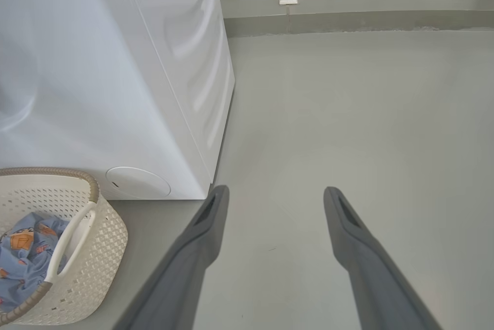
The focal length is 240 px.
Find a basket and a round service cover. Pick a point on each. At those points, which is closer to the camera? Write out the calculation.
Basket: pixel (103, 232), depth ~ 32.4 cm
Round service cover: pixel (138, 182), depth ~ 37.1 cm
Compare the depths: 32.4 < 37.1
Answer: basket
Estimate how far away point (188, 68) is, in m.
0.339
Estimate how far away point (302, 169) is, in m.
0.454
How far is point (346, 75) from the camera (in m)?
0.628
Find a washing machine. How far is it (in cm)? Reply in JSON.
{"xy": [78, 100], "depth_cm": 25.4}
